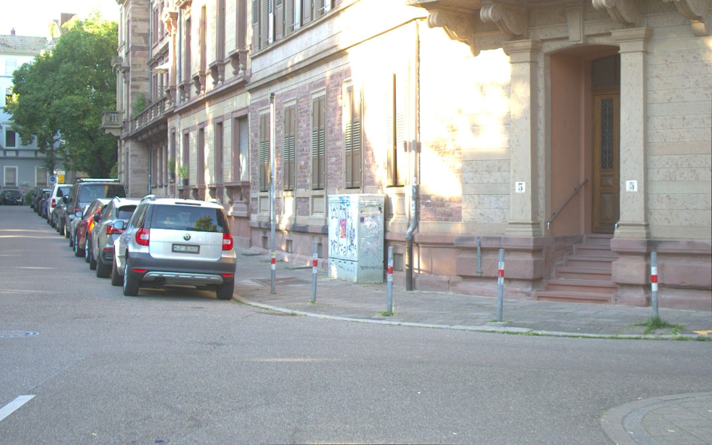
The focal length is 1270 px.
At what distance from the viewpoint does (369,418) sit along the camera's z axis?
26.6 ft

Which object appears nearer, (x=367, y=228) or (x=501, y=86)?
(x=501, y=86)

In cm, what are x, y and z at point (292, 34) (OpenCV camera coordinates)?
(-155, -458, 3190)

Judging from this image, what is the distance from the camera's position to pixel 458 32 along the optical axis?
21.0 metres

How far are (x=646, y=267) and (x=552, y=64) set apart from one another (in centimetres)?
355

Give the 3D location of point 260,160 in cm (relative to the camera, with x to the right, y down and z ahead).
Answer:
(-259, -158, 3531)

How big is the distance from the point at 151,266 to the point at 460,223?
5.10 metres

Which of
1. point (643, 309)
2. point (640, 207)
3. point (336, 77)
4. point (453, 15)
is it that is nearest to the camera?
point (643, 309)

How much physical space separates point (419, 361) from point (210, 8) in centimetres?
3502

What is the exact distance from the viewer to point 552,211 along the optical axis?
19.8m

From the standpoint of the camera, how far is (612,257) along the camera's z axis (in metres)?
19.5

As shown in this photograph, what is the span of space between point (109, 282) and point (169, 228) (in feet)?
4.38

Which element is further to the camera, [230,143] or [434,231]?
[230,143]

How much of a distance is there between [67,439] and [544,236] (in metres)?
13.2

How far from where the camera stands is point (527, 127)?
1980 centimetres

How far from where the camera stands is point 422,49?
71.8 feet

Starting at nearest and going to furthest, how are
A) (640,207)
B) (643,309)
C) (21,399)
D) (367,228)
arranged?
(21,399)
(643,309)
(640,207)
(367,228)

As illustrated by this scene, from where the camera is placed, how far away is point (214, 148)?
143ft

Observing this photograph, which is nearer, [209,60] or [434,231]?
[434,231]

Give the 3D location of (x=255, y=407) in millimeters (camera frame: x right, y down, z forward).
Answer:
(-654, 1250, 8434)

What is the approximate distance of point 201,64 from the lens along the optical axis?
149 feet

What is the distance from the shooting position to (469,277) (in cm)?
2072

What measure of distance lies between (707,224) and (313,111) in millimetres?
13373
